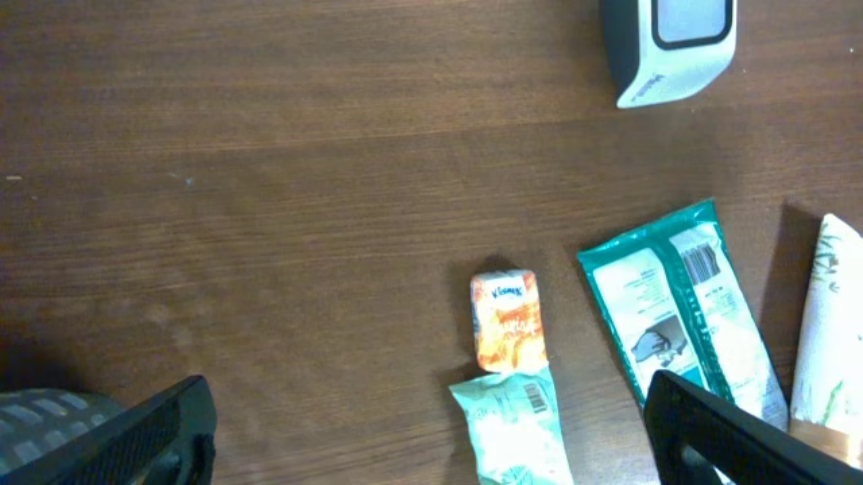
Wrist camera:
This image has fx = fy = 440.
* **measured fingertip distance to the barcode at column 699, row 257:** 37.5 centimeters
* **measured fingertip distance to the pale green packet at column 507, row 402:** 26.2 centimeters
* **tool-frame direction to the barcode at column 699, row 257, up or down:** down
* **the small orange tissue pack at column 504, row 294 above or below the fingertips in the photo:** above
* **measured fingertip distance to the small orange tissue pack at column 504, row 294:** 25.9 centimeters
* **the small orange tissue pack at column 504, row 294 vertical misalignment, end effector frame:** down: 11.7 centimeters
